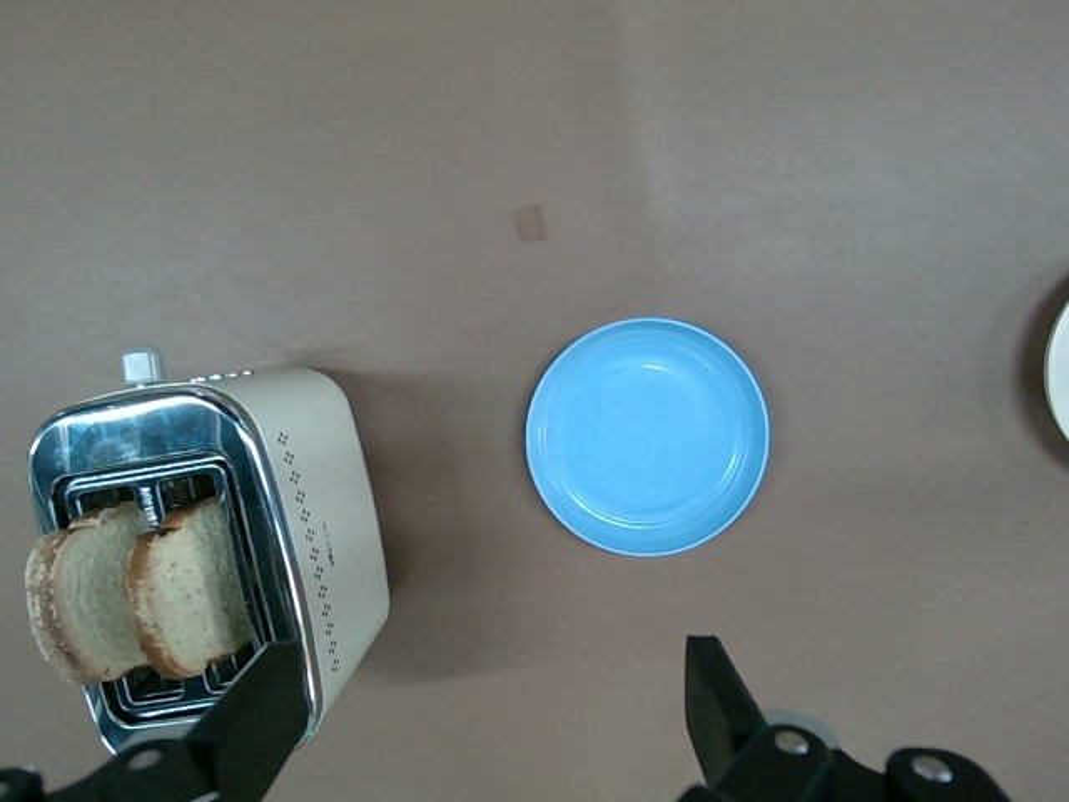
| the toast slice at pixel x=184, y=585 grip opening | 69 millimeters |
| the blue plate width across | 198 millimeters |
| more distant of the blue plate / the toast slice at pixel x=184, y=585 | the blue plate |
